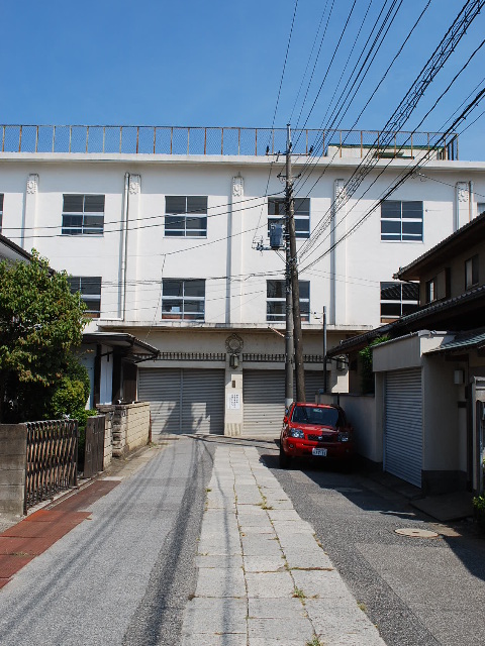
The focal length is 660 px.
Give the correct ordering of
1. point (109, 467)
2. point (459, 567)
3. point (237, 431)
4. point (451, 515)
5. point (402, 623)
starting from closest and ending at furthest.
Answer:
point (402, 623) → point (459, 567) → point (451, 515) → point (109, 467) → point (237, 431)

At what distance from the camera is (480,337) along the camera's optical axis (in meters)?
10.2

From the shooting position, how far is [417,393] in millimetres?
13008

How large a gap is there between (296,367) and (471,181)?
13306 mm

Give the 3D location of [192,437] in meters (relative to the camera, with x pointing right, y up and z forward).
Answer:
(-2.06, -4.72, 27.00)

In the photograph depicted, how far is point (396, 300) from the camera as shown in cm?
2841

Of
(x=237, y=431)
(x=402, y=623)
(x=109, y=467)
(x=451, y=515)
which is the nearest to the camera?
(x=402, y=623)

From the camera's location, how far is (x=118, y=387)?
21.5 meters

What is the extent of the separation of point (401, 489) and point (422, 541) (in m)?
4.79

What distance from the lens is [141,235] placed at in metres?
28.7

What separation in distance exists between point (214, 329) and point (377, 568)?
21.2 metres

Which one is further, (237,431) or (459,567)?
(237,431)

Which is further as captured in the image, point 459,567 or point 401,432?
point 401,432

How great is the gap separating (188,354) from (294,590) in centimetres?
2265

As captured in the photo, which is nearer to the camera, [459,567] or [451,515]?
[459,567]

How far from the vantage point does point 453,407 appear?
1216 cm

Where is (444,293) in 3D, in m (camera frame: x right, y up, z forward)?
(6.20, 0.92, 20.19)

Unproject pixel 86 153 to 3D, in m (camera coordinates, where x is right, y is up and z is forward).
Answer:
(-6.78, 7.35, 28.48)

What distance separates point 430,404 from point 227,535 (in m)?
5.30

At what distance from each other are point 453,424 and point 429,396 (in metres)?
0.69

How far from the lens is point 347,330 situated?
27641mm

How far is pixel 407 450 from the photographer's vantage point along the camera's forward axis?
44.9 ft

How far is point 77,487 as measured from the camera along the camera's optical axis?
12.0 meters
